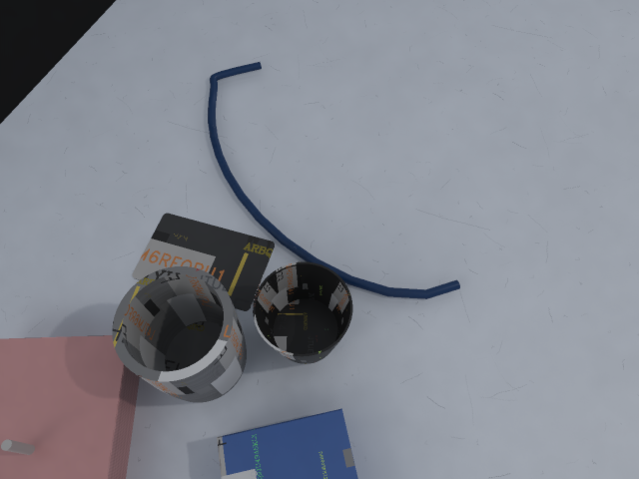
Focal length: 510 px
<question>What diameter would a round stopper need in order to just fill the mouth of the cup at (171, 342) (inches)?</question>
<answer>2</answer>
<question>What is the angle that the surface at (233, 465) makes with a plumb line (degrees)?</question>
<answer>90</answer>
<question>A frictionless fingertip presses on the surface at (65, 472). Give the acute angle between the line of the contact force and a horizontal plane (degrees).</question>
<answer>90</answer>
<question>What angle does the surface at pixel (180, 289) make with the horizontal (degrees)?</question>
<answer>89</answer>
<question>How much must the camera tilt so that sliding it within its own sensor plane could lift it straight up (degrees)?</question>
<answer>62</answer>
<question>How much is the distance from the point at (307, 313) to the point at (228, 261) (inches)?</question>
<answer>3</answer>
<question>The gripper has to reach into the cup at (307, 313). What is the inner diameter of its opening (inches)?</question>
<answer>2</answer>
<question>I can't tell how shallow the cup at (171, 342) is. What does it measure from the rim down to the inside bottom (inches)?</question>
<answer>3</answer>
